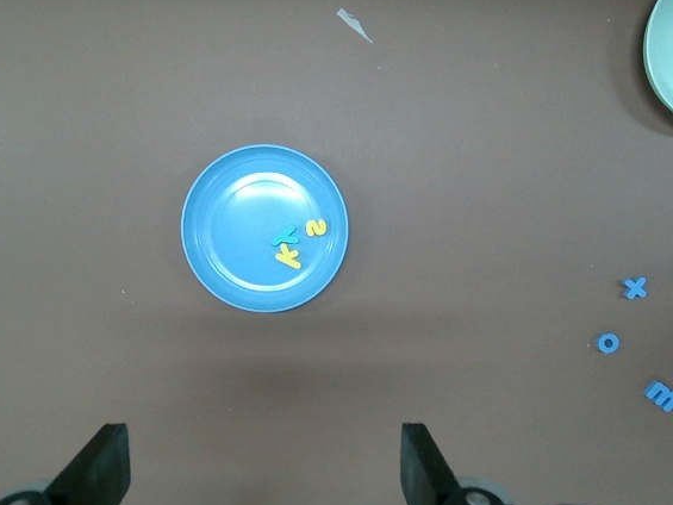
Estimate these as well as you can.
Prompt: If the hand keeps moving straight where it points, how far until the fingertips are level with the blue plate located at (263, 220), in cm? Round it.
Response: Estimated 40 centimeters.

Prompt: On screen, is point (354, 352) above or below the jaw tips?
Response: Point (354, 352) appears above the jaw tips in the image.

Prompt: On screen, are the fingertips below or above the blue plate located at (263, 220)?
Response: In the picture, the fingertips are below the blue plate located at (263, 220).

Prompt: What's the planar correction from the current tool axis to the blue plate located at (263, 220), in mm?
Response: To center the blue plate located at (263, 220) on the tool axis, the gripper moves 29 millimeters to the left and 73 millimeters up.

